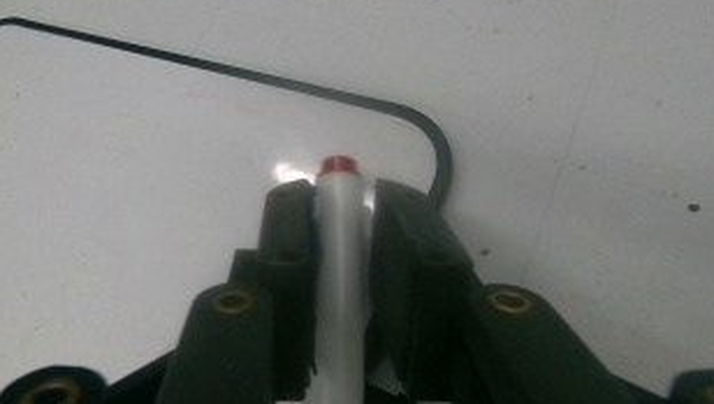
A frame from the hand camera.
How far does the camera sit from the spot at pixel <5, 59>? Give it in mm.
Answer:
183 millimetres
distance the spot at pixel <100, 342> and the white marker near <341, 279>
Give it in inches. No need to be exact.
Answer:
3 inches
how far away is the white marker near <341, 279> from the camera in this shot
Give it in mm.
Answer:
95 millimetres
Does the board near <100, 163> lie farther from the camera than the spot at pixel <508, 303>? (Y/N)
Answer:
Y
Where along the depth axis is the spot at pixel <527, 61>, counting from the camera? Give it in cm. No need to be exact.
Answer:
14 centimetres
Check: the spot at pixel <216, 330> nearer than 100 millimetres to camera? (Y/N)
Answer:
Y
